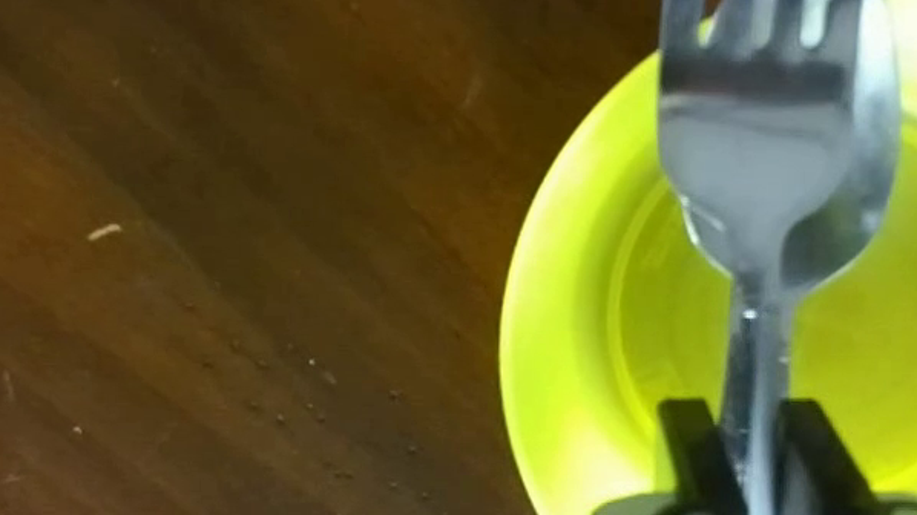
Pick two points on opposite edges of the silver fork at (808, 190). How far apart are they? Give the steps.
True span ≈ 3.3 cm
Opposite edges: (677, 190), (888, 190)
Apparent span = 888 − 677 = 211 px
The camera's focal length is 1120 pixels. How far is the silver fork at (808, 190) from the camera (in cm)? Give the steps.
Depth = focal length × true span ÷ apparent span = 1120 × 3.3 ÷ 211 = 17.5 cm
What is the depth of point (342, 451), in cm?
24.0
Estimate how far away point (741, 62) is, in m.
0.161
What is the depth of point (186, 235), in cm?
23.1
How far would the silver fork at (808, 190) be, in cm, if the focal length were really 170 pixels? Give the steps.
Depth = focal length × true span ÷ apparent span = 170 × 3.3 ÷ 211 = 2.7 cm
